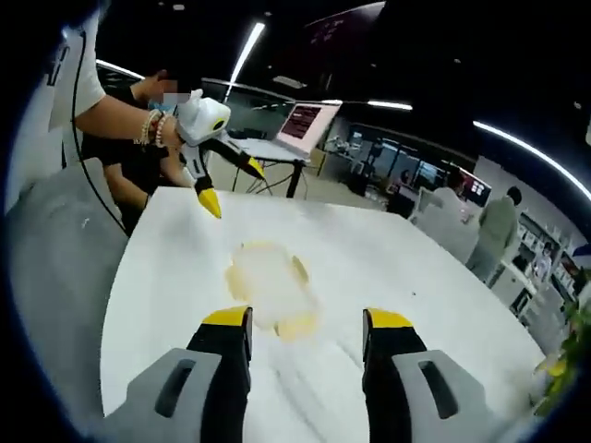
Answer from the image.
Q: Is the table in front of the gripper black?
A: No, the table in front of the gripper is white.
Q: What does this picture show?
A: A gripper with yellow-tipped jaws is over a white table, with another yellow-tipped gripper held by a person, an open laptop and other people in a large indoor room.
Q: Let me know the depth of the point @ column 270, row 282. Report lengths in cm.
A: 30.9 cm
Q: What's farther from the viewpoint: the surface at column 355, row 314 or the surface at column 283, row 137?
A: The surface at column 283, row 137
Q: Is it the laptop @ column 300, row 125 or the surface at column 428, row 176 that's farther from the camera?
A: The surface at column 428, row 176
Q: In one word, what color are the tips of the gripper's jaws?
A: Yellow
